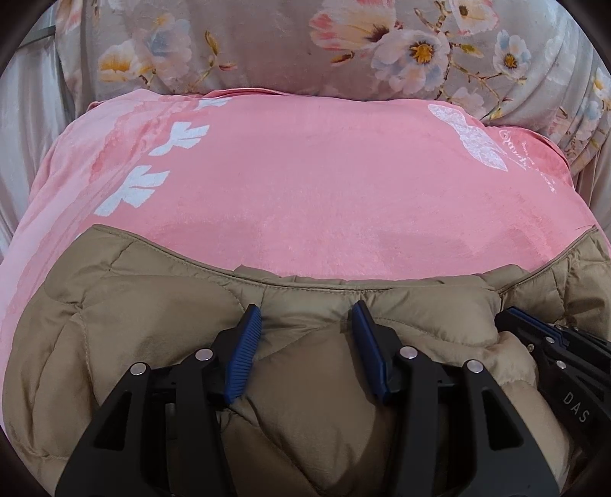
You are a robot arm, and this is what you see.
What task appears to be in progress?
Grippers appear to be handling a padded garment, possibly in order to fold or arrange it.
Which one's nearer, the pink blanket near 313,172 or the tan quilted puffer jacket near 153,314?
The tan quilted puffer jacket
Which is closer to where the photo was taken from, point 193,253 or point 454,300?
Point 454,300
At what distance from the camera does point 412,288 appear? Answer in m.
Around 0.132 meters
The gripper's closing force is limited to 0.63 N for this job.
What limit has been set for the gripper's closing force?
The closing force is limited to 0.63 N.
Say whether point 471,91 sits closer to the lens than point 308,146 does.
Nope
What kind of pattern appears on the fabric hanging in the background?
The fabric in the background has a floral pattern.
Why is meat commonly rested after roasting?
Resting allows the meat to retain more of its juices when it is carved.
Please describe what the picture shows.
The picture shows black grippers with blue finger pads at a tan padded garment, which lies on a pink printed surface in front of a floral fabric.
